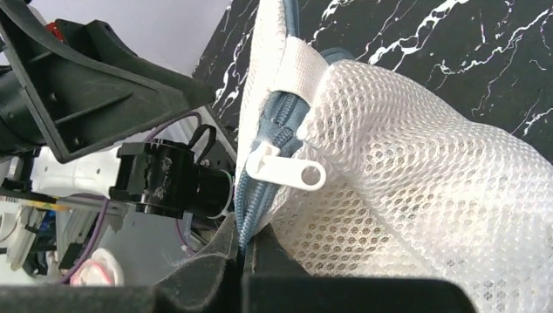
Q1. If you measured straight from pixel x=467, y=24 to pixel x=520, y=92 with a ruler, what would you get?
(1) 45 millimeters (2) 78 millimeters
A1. 2

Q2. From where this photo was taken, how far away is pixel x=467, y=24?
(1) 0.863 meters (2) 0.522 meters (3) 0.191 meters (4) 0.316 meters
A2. 4

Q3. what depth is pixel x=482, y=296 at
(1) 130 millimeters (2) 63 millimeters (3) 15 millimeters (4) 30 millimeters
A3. 1

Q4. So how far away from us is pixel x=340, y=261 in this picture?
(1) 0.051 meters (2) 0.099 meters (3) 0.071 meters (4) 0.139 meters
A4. 4

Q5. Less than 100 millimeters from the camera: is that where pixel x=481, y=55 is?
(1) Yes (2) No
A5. 2

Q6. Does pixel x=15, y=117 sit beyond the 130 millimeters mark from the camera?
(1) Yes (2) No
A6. 1

